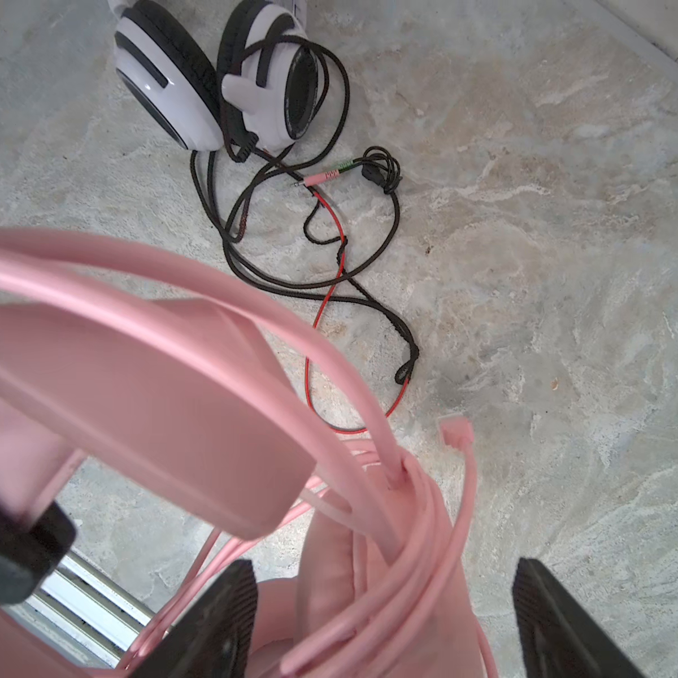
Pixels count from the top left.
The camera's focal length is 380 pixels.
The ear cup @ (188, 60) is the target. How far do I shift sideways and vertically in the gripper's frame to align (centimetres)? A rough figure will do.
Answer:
Left by 14 centimetres, up by 15 centimetres.
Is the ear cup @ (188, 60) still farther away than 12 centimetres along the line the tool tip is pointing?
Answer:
Yes.
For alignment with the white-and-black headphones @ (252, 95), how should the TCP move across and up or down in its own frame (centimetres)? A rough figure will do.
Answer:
Left by 9 centimetres, up by 13 centimetres.
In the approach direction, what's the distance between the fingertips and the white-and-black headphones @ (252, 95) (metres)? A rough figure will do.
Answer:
0.29 metres.
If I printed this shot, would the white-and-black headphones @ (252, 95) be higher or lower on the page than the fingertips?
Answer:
Higher.
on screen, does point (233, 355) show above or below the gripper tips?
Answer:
Above.
